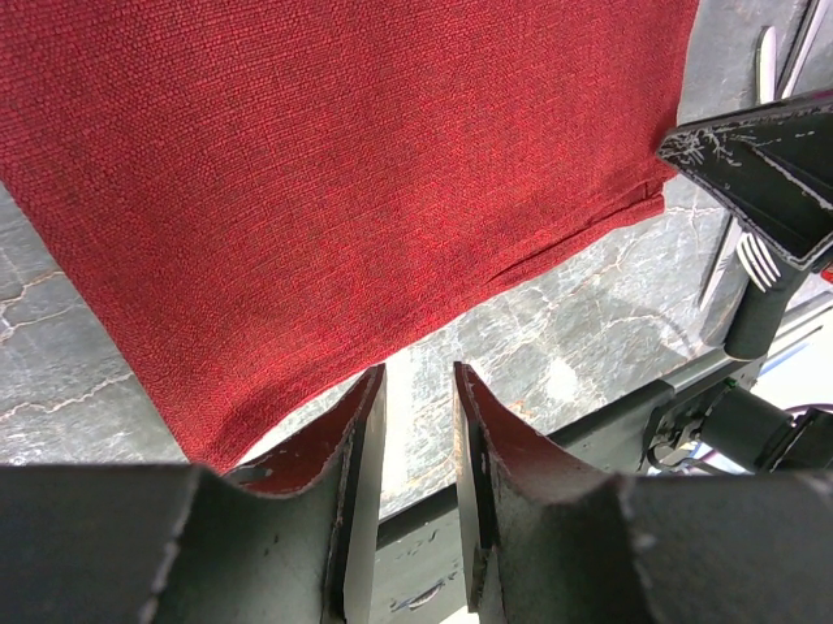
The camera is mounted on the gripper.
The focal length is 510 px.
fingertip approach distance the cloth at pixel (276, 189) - 40mm.
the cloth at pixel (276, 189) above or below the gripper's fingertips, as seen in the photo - Above.
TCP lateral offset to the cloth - 40mm to the left.
